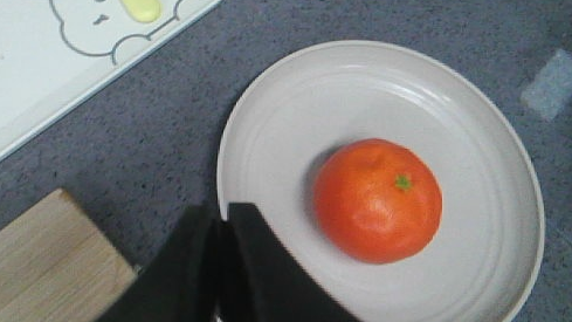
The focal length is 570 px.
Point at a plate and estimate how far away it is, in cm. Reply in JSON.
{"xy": [440, 301], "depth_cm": 34.6}
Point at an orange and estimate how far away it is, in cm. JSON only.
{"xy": [377, 196], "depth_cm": 30.7}
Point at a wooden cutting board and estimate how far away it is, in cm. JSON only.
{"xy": [39, 280], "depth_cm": 30.5}
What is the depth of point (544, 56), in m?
0.428
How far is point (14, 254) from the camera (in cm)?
30.9
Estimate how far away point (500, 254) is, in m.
0.357
